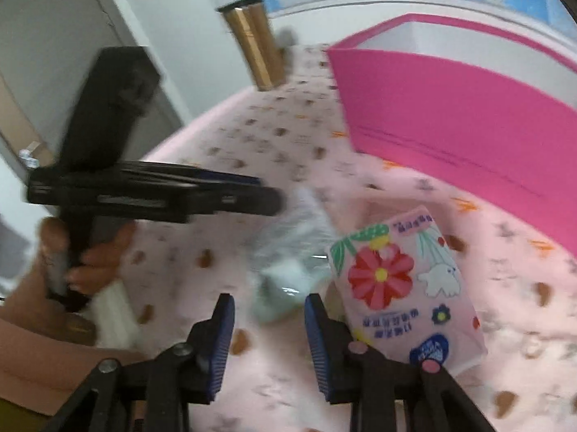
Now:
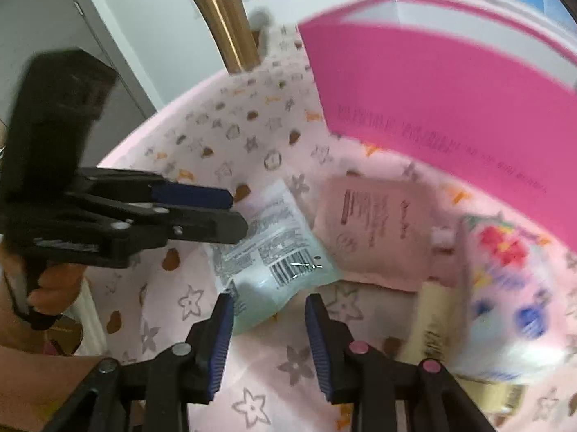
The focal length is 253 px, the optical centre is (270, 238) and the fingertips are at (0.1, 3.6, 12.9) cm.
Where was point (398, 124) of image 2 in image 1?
[414, 143]
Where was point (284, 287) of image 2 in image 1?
[306, 281]
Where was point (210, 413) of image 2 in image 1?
[233, 396]
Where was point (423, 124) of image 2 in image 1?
[436, 143]
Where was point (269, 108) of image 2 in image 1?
[297, 125]
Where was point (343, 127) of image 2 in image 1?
[365, 145]
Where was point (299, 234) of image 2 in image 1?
[323, 231]
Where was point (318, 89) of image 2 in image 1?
[343, 109]
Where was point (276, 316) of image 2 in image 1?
[298, 308]
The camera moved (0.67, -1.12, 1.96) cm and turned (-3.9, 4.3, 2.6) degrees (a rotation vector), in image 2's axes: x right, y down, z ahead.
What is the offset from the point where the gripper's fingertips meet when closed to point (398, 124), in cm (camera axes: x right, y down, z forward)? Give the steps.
Match in image 1: (414, 143)
Lens distortion: too large to triangulate
Estimated depth ≈ 14.2 cm
Right of the camera ≈ 8.7 cm
Down from the camera ≈ -7.8 cm
From the fingertips = (right, down, depth) - fingertips = (8.7, -7.8, 14.2) - (0.1, 3.6, 12.9) = (8.6, -11.4, 1.3) cm
Would closing now pinch that exact spot? no
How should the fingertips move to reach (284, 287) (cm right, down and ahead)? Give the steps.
Match in image 1: (306, 281)
Lens distortion: small
With the camera's turn undone = (306, 281) rotated by (3.9, -4.3, -2.6) degrees = (288, 262)
Disparity in y = 262 - 287 = -25 px
Pixels from centre = 262 - 238 = 24 px
Depth = (focal length · move down - pixels from centre · move ahead) / disparity = (253 · (-1.12) - 24 · 1.96) / (-25) = (-283.36 - 47.04) / (-25) = -330.4 / (-25) = 13.2 cm
Right of the camera = (x - centre x) · depth / focal length = (284 - 270) · 13.2 / 253 = 0.7 cm
Down from the camera = (y - centre y) · depth / focal length = (287 - 238) · 13.2 / 253 = 2.6 cm
From the fingertips = (right, down, depth) - fingertips = (0.7, 2.6, 13.2) - (0.1, 3.6, 12.9) = (0.6, -1.0, 0.3) cm
Would closing now pinch that exact spot? maybe
